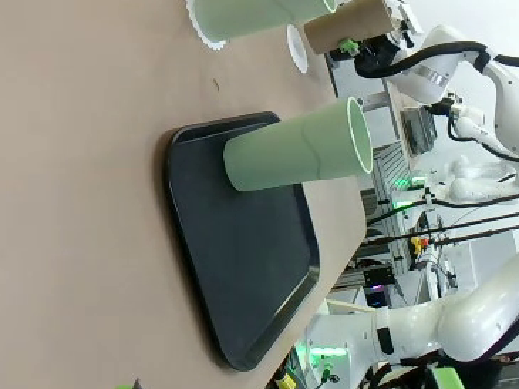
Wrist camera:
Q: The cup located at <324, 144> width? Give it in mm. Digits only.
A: 70
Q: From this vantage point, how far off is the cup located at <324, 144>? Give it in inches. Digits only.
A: 21.1
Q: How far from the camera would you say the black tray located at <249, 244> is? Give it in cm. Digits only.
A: 61.3
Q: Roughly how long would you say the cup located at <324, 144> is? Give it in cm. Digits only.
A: 16.9
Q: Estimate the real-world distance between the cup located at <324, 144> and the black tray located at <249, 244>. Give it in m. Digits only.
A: 0.159
